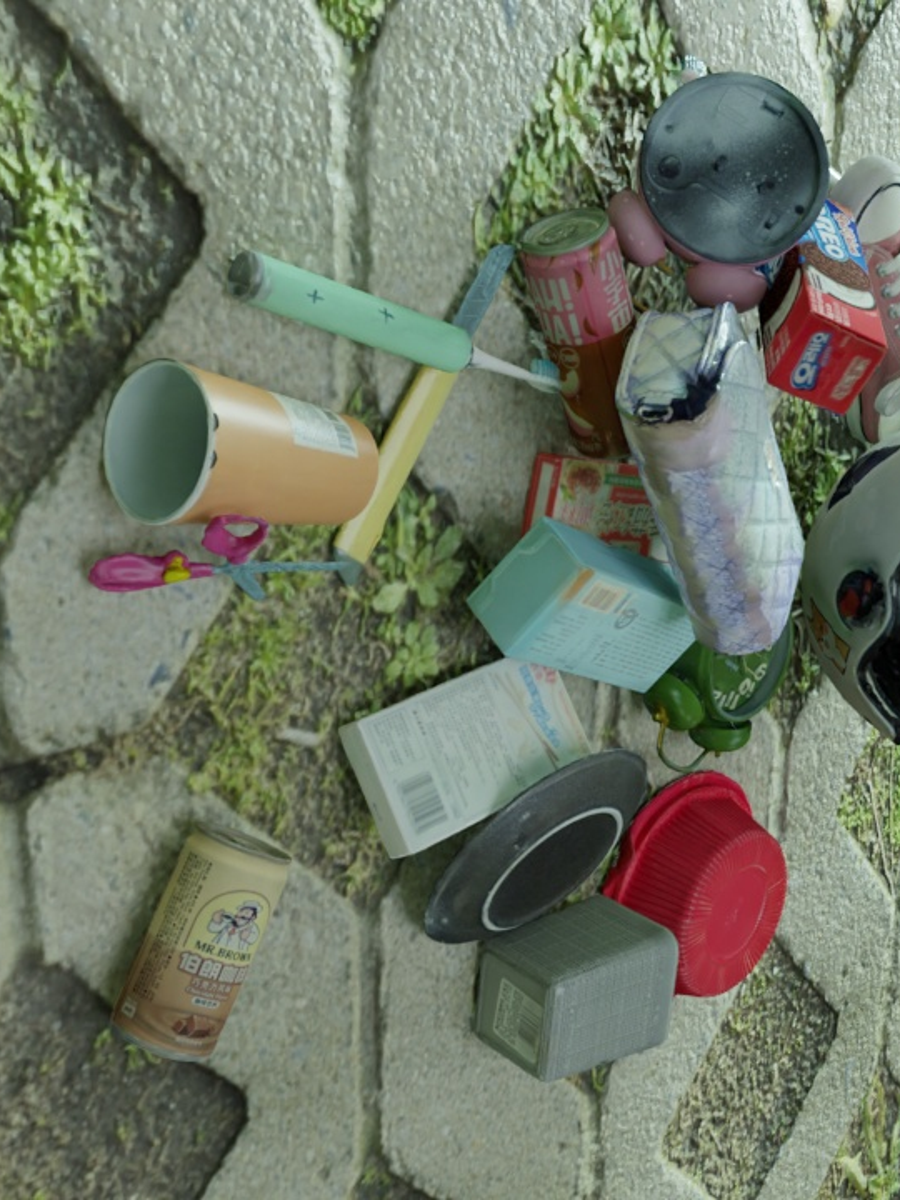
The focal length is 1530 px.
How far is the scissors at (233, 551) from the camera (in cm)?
76.0
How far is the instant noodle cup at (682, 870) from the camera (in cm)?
117.6
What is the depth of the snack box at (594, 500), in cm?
101.4
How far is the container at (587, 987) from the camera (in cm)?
105.7
